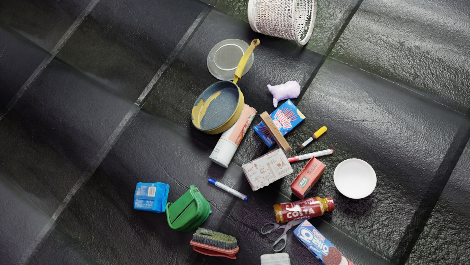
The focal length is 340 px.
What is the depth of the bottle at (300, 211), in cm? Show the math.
Edge pixels: (275, 214), (334, 203)
Actual size parallel to the image plane: about 17.9 cm
Size in pixels = sqrt((334 - 275)^2 + (214 - 203)^2) = 60 px
Distance = focal length * actual size / size in pixels = 340 * 17.9 / 60 = 101.4 cm
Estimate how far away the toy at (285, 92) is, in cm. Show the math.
Edge pixels: (272, 95), (300, 86)
Actual size parallel to the image plane: about 10.0 cm
Size in pixels = sqrt((300 - 272)^2 + (95 - 86)^2) = 29 px
Distance = focal length * actual size / size in pixels = 340 * 10.0 / 29 = 117.2 cm
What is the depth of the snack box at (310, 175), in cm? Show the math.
Edge pixels: (320, 161), (294, 194)
Actual size parallel to the image plane: about 12.5 cm
Size in pixels = sqrt((320 - 294)^2 + (194 - 161)^2) = 42 px
Distance = focal length * actual size / size in pixels = 340 * 12.5 / 42 = 101.2 cm
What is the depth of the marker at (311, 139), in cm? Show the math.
Edge pixels: (296, 151), (326, 127)
Actual size parallel to the image plane: about 12.7 cm
Size in pixels = sqrt((326 - 296)^2 + (151 - 127)^2) = 38 px
Distance = focal length * actual size / size in pixels = 340 * 12.7 / 38 = 113.6 cm
